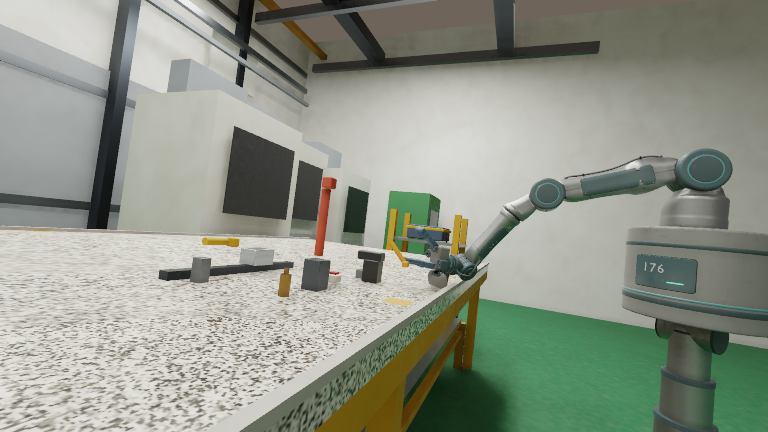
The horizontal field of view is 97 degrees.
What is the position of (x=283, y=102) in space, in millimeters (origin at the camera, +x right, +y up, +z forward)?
(-2181, 2463, 7367)

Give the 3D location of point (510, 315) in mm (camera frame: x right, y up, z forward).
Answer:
(1856, -1460, 4983)

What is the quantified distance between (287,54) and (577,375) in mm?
7568

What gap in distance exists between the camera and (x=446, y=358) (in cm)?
209.9

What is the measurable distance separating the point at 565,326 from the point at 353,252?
3.798 meters

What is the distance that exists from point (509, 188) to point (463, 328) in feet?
13.327

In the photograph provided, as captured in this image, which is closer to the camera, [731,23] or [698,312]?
[698,312]

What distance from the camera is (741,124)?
505.1cm

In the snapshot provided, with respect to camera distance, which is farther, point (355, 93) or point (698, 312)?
point (355, 93)

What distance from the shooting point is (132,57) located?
169.25 inches

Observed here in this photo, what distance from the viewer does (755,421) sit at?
2.379 m

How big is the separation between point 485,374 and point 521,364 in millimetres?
524

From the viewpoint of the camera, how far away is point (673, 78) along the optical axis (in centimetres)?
539.8

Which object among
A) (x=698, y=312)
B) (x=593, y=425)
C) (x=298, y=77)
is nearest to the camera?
(x=698, y=312)

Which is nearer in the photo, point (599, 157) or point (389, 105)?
point (599, 157)

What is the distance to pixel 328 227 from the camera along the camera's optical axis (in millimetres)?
4650

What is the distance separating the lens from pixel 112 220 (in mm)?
4424

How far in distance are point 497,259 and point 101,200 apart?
5914 mm

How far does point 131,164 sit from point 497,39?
226.40 inches

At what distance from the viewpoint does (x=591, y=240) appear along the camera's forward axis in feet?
18.445

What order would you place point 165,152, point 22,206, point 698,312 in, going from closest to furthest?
point 698,312 < point 165,152 < point 22,206

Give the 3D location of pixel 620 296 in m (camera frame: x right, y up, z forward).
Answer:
(3.773, -1.284, 5.417)

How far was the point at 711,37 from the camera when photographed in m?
5.265
